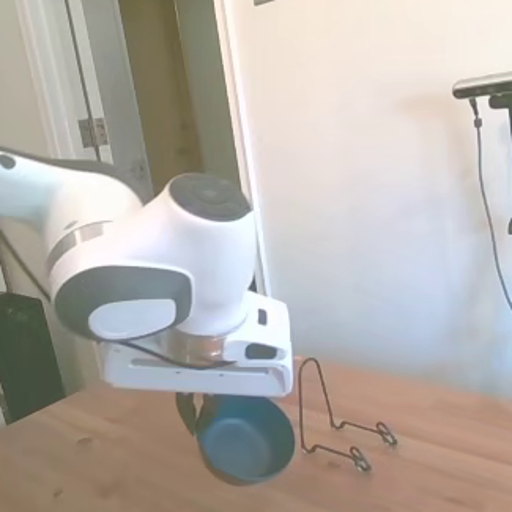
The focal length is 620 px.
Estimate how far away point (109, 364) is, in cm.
63.5
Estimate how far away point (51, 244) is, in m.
0.527
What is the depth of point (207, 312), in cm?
55.9
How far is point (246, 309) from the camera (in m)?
0.595
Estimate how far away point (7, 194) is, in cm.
53.0
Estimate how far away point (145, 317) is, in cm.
51.0
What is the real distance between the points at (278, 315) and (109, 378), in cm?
18.9
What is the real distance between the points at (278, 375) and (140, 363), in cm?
14.2
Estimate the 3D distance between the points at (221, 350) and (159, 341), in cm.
7.1
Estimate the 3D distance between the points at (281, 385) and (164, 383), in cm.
12.3
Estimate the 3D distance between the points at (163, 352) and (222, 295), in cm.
12.1
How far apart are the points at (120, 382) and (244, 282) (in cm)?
19.8
